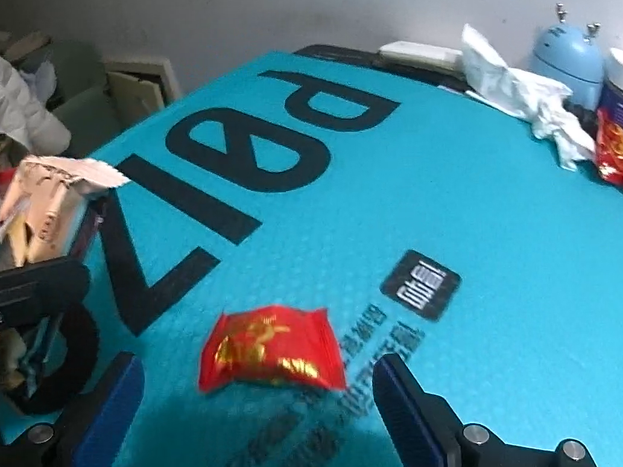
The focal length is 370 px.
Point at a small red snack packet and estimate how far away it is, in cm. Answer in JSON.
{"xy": [273, 350], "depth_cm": 15.5}
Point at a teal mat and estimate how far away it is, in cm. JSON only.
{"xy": [538, 268], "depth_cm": 18.1}
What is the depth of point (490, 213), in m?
0.215
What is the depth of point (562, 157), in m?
0.225
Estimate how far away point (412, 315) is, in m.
0.183
